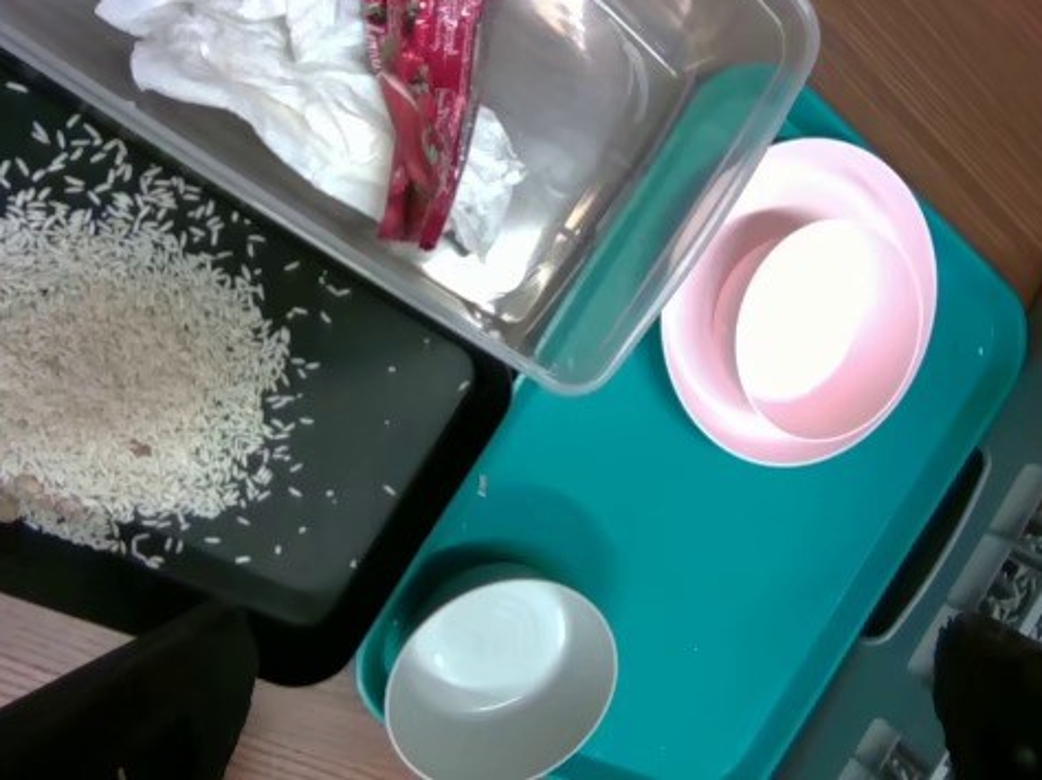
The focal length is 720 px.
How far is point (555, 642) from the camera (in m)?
0.411
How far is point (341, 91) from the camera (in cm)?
28.0
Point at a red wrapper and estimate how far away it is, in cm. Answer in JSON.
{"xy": [423, 20], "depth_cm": 28.3}
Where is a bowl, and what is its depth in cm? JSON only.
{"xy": [832, 341], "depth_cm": 43.7}
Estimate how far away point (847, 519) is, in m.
0.479
